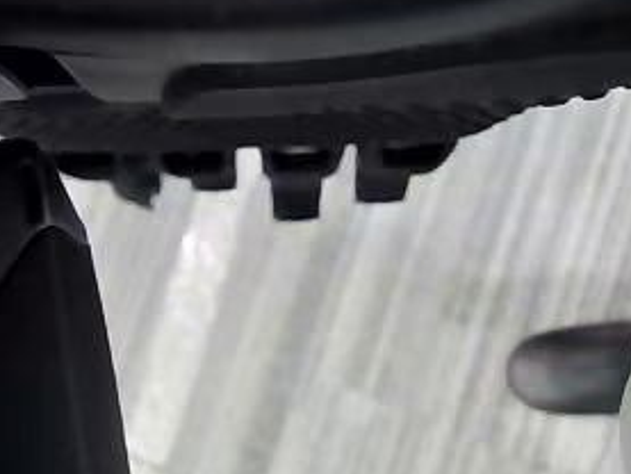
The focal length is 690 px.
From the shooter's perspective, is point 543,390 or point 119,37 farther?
point 543,390

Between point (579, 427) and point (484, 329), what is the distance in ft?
0.34

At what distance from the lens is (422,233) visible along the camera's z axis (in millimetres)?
646

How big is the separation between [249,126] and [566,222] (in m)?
0.60

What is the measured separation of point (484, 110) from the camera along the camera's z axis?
0.264 feet

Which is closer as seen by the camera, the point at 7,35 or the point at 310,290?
the point at 7,35

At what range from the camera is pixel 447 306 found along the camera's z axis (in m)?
0.63

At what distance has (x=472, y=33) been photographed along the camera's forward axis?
6.1 cm

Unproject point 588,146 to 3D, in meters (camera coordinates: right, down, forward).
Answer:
(0.230, -0.077, 0.649)

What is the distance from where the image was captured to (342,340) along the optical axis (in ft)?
2.08

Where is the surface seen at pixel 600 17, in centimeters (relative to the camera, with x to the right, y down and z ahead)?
(2.3, -1.9, 6.4)

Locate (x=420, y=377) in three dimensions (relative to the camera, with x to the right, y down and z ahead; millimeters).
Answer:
(88, 122, 623)

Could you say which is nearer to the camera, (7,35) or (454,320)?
(7,35)

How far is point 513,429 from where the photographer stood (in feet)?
2.00

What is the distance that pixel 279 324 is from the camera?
641mm

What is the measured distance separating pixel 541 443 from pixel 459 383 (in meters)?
0.07

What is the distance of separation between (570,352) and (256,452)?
273mm

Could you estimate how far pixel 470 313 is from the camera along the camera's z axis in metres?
0.63

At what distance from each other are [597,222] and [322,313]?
24.2 centimetres

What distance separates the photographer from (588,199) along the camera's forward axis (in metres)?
0.64

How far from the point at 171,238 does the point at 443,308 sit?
0.848 feet
